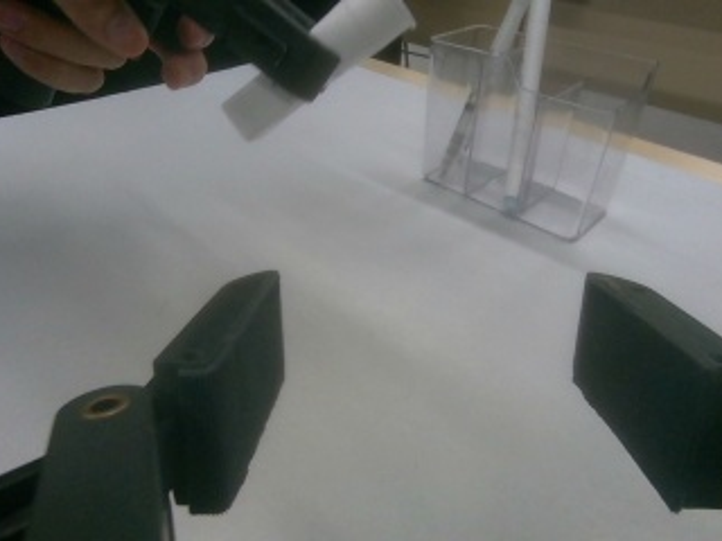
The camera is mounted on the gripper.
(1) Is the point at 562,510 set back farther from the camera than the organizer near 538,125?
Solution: no
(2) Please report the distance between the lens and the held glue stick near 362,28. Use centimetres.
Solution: 20.1 centimetres
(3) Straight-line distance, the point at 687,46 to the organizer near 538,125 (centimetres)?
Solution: 146.6 centimetres
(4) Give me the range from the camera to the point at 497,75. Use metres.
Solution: 0.289 metres
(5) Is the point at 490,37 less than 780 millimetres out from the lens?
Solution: yes
